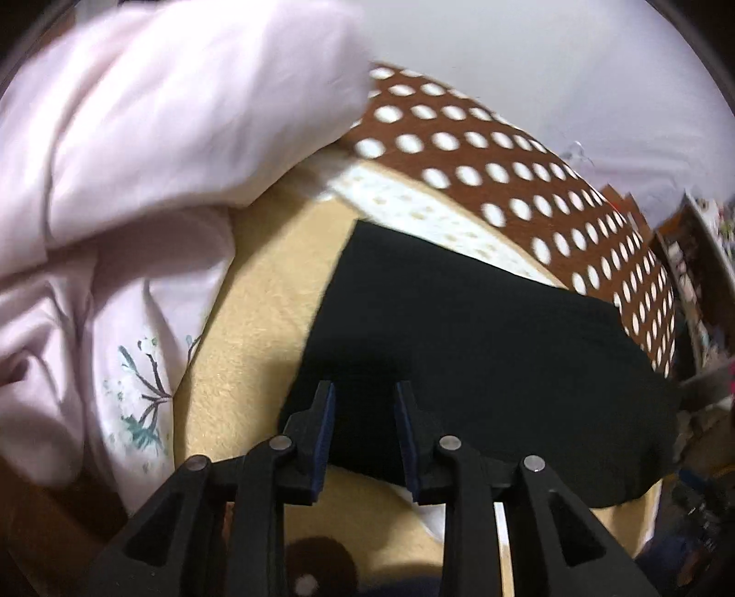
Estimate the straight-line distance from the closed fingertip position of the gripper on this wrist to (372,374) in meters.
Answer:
0.04

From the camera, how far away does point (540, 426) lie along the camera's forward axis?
0.18m

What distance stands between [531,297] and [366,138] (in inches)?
8.27

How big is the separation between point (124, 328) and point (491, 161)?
0.35 m

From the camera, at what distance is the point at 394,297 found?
0.19 m

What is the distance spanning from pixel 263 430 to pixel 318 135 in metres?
0.18

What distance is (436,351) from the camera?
0.18 m

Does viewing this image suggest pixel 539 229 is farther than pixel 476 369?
Yes

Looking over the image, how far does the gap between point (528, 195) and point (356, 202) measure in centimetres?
20.2

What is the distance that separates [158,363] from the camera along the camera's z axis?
115mm

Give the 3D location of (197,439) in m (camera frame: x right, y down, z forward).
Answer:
(-0.098, 0.072, 0.135)

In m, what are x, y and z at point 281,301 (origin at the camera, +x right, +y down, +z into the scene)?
(-0.053, -0.009, 0.177)

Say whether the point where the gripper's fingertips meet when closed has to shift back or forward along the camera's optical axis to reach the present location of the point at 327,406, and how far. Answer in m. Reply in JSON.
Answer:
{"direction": "back", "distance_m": 0.032}

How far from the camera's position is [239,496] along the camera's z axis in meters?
0.05

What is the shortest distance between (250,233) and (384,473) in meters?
0.18

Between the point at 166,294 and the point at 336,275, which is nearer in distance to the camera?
the point at 166,294

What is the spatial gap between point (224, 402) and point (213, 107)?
15.3 cm

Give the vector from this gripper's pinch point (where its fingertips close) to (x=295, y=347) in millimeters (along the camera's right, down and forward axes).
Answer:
(-41, -16, 38)

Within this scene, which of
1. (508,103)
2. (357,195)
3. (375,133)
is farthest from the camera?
(508,103)

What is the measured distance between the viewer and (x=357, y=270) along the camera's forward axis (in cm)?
19.0

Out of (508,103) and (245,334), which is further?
(508,103)

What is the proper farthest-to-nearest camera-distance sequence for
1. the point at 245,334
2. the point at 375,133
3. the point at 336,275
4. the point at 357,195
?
the point at 375,133 → the point at 357,195 → the point at 336,275 → the point at 245,334

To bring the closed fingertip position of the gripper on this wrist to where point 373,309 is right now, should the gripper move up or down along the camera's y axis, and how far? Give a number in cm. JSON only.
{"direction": "up", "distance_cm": 3.9}

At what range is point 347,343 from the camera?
173mm

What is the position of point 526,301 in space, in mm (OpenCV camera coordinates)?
(137, -12, 210)

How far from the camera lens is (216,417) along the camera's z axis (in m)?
0.14

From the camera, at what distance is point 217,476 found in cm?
6.4
